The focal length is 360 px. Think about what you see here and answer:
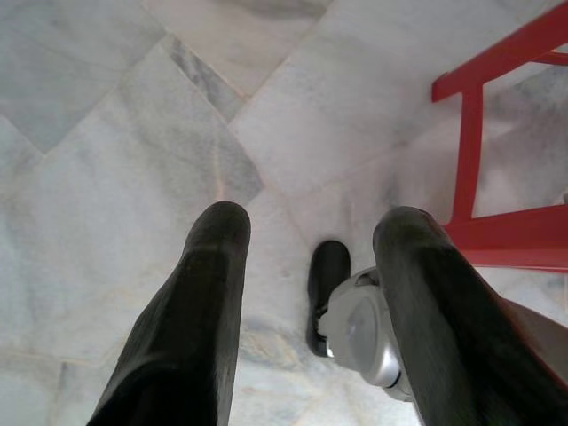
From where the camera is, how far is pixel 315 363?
64.5 centimetres

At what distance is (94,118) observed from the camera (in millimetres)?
666

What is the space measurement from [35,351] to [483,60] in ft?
2.934

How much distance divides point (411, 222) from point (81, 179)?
707 mm

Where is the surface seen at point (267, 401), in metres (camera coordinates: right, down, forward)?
(-0.035, 0.338, 0.643)

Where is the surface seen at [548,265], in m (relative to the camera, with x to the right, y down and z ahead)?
(0.275, 0.055, 0.376)

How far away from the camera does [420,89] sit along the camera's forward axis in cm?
66.6

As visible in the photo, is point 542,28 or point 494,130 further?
point 494,130

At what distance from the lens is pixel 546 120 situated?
0.666 m

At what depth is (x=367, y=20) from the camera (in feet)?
2.203

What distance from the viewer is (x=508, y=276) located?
0.653 meters

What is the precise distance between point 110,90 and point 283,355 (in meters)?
0.581

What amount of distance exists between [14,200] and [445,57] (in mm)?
842

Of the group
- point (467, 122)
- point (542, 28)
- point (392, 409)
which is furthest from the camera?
point (392, 409)

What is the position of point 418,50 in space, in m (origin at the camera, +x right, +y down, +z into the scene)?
(0.245, -0.304, 0.669)

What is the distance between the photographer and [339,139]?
2.172ft

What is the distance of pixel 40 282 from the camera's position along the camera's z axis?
0.654 meters

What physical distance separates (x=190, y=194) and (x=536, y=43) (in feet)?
1.827

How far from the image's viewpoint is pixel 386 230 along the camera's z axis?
0.320 ft

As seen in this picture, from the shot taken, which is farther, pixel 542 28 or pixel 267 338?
pixel 267 338

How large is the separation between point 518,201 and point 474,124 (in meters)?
0.223

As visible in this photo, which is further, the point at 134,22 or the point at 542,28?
the point at 134,22

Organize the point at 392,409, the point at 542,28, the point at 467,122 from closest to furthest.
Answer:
the point at 542,28 < the point at 467,122 < the point at 392,409
